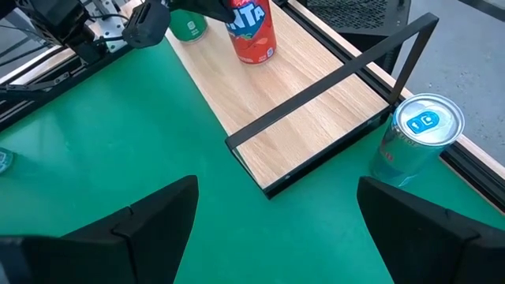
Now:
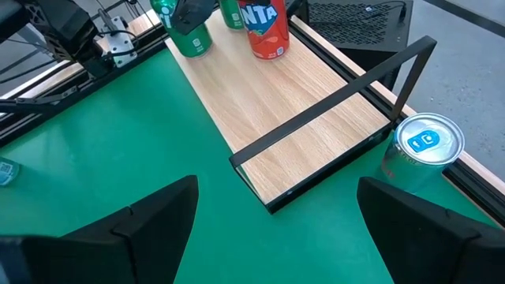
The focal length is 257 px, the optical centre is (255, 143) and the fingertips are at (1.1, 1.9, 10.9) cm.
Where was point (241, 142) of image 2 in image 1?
[237, 126]
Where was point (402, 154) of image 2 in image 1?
[401, 135]
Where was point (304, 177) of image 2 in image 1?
[301, 162]
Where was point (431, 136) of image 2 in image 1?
[430, 117]
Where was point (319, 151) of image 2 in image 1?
[316, 134]
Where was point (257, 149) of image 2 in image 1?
[253, 131]
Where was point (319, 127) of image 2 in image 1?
[317, 110]
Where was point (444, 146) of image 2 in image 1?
[443, 127]
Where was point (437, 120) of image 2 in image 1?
[437, 101]
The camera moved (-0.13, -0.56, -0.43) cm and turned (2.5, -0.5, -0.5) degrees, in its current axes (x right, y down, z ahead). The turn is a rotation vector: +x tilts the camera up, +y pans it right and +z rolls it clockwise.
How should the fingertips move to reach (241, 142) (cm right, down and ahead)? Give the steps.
Match in image 1: (237, 126)
Lens distortion: small
Corrected for the turn = (237, 126) rotated by (-2.5, 0.5, 0.5) degrees = (239, 137)
Shift in y = 137 − 142 = -5 px, too small to triangulate
Estimated depth ≈ 37.0 cm
Right of the camera = (x − centre x) × depth ÷ focal length = (241 − 255) × 37.0 ÷ 257 = -2.0 cm
Down from the camera = (y − centre y) × depth ÷ focal length = (142 − 143) × 37.0 ÷ 257 = -0.1 cm
From the fingertips = (right, down, depth) − fingertips = (-2.0, -0.1, 37.0) − (1.1, 1.9, 10.9) = (-3.1, -2.0, 26.1) cm
Is that point where the fingertips would close? no
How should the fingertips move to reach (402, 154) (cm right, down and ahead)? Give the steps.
Match in image 1: (401, 135)
Lens distortion: small
Corrected for the turn = (401, 135) rotated by (-2.5, 0.5, 0.5) degrees = (404, 147)
Shift in y = 147 − 154 = -7 px, too small to triangulate
Estimated depth ≈ 23.0 cm
Right of the camera = (x − centre x) × depth ÷ focal length = (402 − 255) × 23.0 ÷ 257 = 13.2 cm
Down from the camera = (y − centre y) × depth ÷ focal length = (154 − 143) × 23.0 ÷ 257 = 1.0 cm
From the fingertips = (right, down, depth) − fingertips = (13.2, 1.0, 23.0) − (1.1, 1.9, 10.9) = (12.1, -0.9, 12.1) cm
Is that point where the fingertips would close? no
